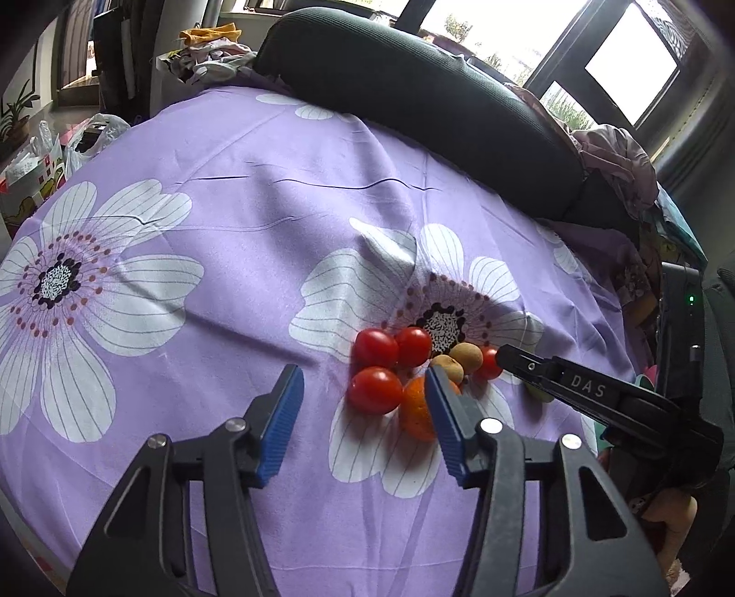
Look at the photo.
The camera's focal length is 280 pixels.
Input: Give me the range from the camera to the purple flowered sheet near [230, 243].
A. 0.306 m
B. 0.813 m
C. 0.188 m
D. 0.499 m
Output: C. 0.188 m
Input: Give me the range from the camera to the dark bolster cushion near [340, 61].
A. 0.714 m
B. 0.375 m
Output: B. 0.375 m
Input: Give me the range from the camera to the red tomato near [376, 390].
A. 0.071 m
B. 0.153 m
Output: B. 0.153 m
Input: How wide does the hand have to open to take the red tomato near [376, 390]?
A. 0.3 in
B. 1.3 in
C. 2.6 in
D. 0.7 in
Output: B. 1.3 in
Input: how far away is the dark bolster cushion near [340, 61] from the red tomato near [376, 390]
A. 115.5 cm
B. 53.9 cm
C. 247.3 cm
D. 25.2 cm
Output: B. 53.9 cm
